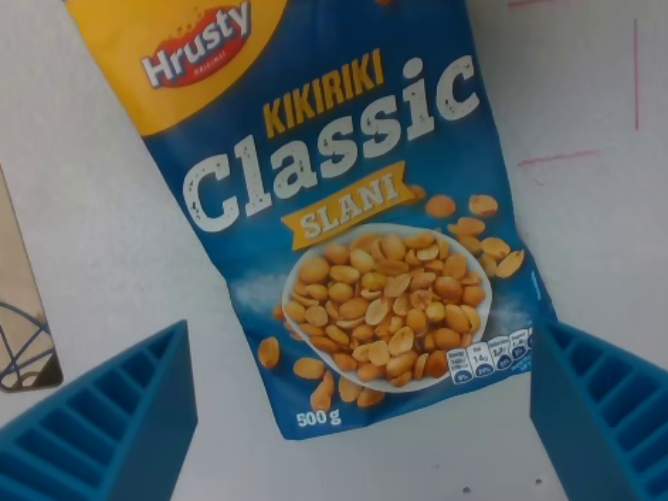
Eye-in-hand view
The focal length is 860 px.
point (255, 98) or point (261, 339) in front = point (255, 98)
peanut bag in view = yes
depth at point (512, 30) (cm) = 35.4
